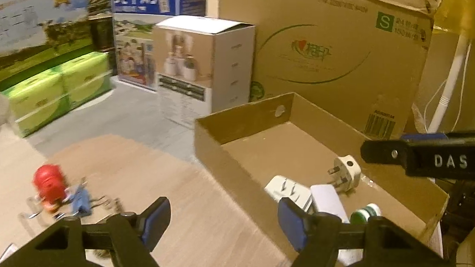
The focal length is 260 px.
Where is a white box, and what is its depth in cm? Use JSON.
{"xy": [204, 68], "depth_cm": 38.7}
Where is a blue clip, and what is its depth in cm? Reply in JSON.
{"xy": [80, 200], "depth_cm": 28.2}
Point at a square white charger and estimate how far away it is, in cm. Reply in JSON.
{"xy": [284, 188], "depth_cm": 31.0}
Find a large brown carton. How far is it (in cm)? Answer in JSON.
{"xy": [336, 57], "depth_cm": 40.0}
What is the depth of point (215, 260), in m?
0.261
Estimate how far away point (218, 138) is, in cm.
41.4
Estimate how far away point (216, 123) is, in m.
0.395
